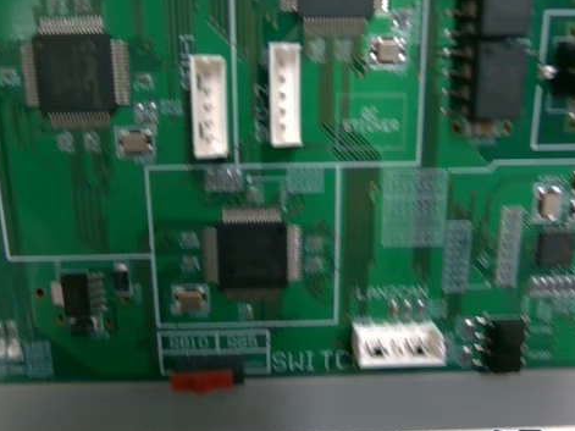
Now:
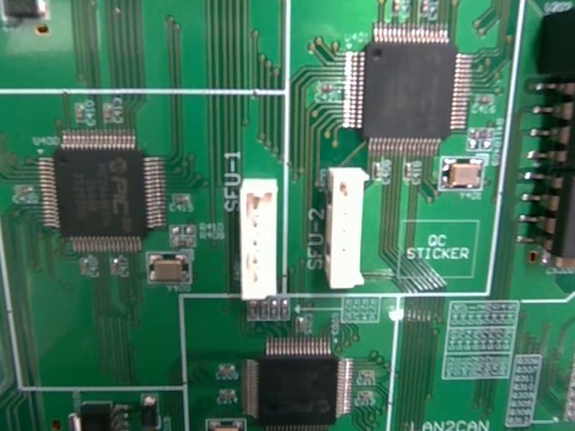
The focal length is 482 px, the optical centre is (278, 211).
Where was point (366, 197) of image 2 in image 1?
[304, 73]
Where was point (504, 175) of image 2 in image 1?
[425, 52]
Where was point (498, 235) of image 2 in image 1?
[423, 107]
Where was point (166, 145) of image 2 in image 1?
[129, 30]
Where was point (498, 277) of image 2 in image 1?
[426, 148]
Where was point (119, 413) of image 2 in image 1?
[94, 281]
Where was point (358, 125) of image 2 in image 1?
[293, 7]
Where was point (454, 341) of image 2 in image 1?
[391, 208]
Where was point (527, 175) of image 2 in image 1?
[445, 51]
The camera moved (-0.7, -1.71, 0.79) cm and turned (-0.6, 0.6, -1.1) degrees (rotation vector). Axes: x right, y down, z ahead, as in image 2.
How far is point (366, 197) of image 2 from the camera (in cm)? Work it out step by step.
In image 1: (304, 73)
Lens distortion: small
With the camera's turn undone = (304, 73) rotated by (0.6, -0.6, 1.1) degrees = (302, 68)
Parallax in y = 68 - 197 = -129 px
Pixels from centre = 68 - 211 = -143 px
Depth = (focal length × move down - pixels from centre × move ahead) / parallax = (482 × (-1.71) - (-143) × 0.79) / (-129) = (-824.22 - (-112.97)) / (-129) = -711.25 / (-129) = 5.5 cm
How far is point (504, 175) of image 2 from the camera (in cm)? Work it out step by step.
In image 1: (425, 52)
Lens distortion: small
With the camera's turn undone = (425, 52) rotated by (0.6, -0.6, 1.1) degrees = (423, 50)
Parallax in y = 50 - 175 = -125 px
Pixels from centre = 50 - 211 = -161 px
Depth = (focal length × move down - pixels from centre × move ahead) / parallax = (482 × (-1.71) - (-161) × 0.79) / (-125) = (-824.22 - (-127.19)) / (-125) = -697.03 / (-125) = 5.6 cm
